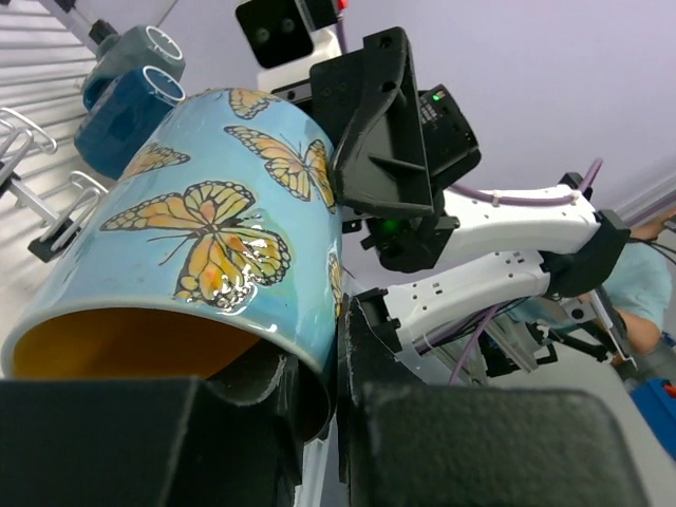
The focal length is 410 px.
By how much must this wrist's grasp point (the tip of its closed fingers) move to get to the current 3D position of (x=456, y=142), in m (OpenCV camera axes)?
(0.090, -0.108, 0.150)

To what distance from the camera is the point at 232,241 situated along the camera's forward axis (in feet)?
0.338

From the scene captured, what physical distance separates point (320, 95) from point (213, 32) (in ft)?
1.736

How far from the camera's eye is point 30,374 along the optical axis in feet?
0.358

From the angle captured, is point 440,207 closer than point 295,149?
No

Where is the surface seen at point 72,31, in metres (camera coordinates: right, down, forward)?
(-0.409, -0.339, 0.611)

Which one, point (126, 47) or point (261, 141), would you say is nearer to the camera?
point (261, 141)

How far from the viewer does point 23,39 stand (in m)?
0.536

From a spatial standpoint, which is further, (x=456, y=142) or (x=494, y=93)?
(x=494, y=93)

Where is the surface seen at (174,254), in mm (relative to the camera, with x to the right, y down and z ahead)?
(-39, -1, 95)

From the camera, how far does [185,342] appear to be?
5.80 inches

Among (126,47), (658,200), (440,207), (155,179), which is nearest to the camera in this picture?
(155,179)

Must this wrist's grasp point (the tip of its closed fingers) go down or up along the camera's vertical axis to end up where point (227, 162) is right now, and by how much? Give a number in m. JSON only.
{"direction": "up", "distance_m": 0.053}

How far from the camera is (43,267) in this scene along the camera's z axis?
381mm

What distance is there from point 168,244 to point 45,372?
5.7cm

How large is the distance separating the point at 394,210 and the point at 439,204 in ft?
0.595

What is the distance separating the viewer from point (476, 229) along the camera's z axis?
38.6cm

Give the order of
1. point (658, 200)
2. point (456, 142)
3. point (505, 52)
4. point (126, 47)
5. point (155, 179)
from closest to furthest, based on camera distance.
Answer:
1. point (155, 179)
2. point (456, 142)
3. point (126, 47)
4. point (505, 52)
5. point (658, 200)

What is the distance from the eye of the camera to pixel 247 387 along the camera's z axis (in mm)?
74

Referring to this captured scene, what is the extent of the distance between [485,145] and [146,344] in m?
0.684

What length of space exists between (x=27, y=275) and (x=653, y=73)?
86.5 centimetres

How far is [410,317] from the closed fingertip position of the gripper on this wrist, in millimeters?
368

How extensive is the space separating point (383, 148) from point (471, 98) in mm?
550

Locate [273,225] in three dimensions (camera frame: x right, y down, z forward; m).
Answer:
(-0.020, -0.009, 0.115)

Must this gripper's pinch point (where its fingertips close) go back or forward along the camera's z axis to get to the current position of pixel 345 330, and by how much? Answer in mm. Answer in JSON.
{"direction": "back", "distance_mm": 37}

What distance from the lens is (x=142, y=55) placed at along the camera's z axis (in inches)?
17.91

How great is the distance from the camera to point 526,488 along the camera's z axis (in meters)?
0.029
